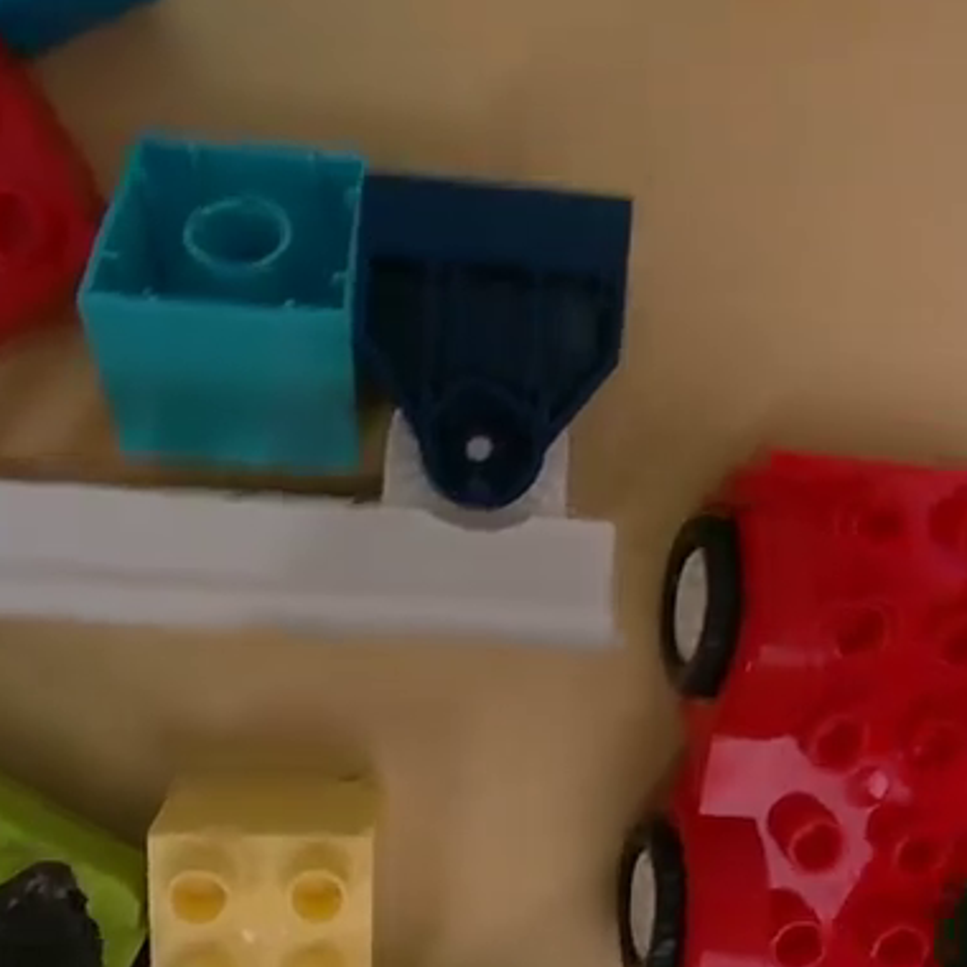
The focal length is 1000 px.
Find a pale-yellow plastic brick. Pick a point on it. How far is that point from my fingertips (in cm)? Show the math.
Where the fingertips would meet: pixel (513, 922), depth ≈ 9.5 cm
Pale-yellow plastic brick: pixel (260, 932), depth ≈ 14.4 cm
Ahead = object depth - fingertip depth = 14.4 - 9.5 = 4.9 cm
Right of the fingertips ≈ -3.7 cm
Down from the fingertips ≈ 2.0 cm
Total distance = sqrt(ahead^2 + right^2 + down^2) = sqrt(4.9^2 + (-3.7)^2 + 2.0^2) = 6.5 cm
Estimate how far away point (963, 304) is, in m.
0.16
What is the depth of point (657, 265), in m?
0.15
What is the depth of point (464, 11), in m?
0.14
